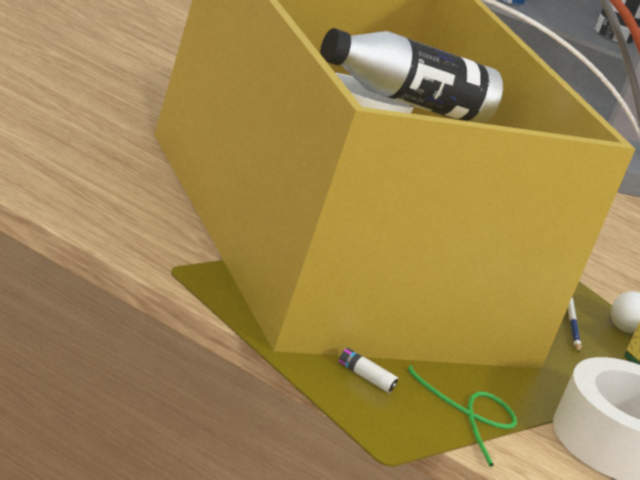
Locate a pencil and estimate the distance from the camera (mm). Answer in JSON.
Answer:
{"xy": [574, 326], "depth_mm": 1519}

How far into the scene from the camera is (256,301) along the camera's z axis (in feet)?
4.486

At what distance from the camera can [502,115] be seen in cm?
152.0

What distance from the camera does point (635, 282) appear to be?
1673 millimetres

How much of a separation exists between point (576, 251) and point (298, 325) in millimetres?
249

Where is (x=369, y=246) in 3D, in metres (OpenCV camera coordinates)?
(0.039, 0.005, 1.305)

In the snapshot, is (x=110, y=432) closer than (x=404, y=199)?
No

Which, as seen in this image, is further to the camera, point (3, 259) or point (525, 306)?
point (3, 259)

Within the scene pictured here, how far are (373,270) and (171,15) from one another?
73.0 centimetres

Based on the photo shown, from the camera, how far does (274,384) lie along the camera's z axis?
4.376 feet

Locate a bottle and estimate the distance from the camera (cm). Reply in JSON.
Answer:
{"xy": [416, 74], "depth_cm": 142.0}

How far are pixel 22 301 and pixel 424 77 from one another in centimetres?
142.3

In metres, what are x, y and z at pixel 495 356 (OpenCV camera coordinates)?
(0.152, 0.101, 1.415)

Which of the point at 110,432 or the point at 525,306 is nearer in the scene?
the point at 525,306

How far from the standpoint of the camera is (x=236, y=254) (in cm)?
141.4

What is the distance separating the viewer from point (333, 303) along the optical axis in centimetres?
132.3

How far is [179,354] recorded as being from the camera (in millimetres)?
2703

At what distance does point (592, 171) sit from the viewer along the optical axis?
1344 millimetres

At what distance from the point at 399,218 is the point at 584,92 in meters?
1.955
